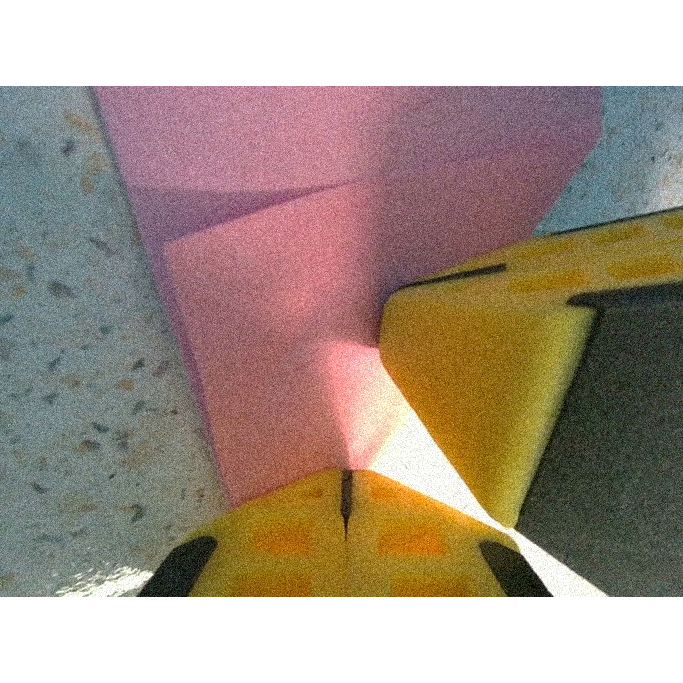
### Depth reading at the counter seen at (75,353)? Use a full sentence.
The depth of the counter seen at (75,353) is 56 millimetres.

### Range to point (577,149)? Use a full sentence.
The distance between the lens and point (577,149) is 96 millimetres.

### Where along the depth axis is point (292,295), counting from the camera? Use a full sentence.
The z-distance from the camera to point (292,295) is 70 millimetres.

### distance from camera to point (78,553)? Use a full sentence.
The distance from the camera to point (78,553) is 67 millimetres.

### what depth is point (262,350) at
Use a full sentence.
Seen from the camera, point (262,350) lies at a depth of 70 millimetres.

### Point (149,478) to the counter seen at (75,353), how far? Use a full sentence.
The vector from point (149,478) to the counter seen at (75,353) has a length of 25 millimetres.

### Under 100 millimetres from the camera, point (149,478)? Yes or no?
yes

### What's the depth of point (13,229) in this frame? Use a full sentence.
The range from the camera to point (13,229) is 48 millimetres.

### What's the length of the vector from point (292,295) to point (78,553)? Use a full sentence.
The distance separating point (292,295) and point (78,553) is roughly 55 millimetres.

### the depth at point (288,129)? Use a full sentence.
Looking through the camera, point (288,129) is about 60 millimetres away.

